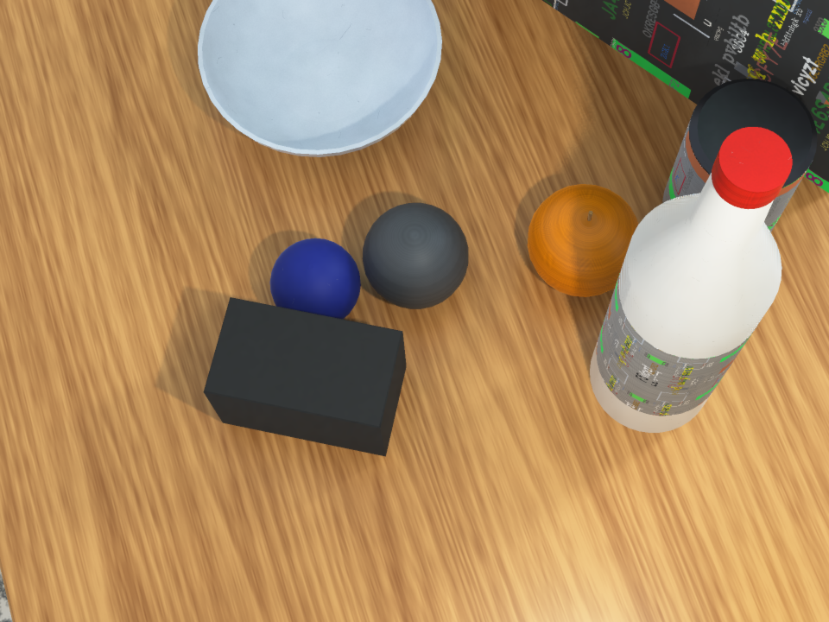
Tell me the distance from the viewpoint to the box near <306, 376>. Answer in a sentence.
The distance from the camera to the box near <306, 376> is 75.2 cm.
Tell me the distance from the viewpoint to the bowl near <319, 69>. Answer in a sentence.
The distance from the camera to the bowl near <319, 69> is 89.7 cm.
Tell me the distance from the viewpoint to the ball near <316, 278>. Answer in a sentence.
The distance from the camera to the ball near <316, 278> is 78.8 cm.
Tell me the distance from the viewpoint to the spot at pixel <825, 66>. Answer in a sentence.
The distance from the camera to the spot at pixel <825, 66> is 75.7 cm.
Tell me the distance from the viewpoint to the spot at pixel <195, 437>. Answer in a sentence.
The distance from the camera to the spot at pixel <195, 437> is 81.4 cm.
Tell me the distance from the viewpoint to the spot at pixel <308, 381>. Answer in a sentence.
The distance from the camera to the spot at pixel <308, 381> is 75.1 cm.
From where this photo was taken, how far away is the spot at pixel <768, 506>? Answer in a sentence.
The depth of the spot at pixel <768, 506> is 79.0 cm.
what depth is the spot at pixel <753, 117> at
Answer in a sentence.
As far as I can tell, the spot at pixel <753, 117> is 75.7 cm from the camera.
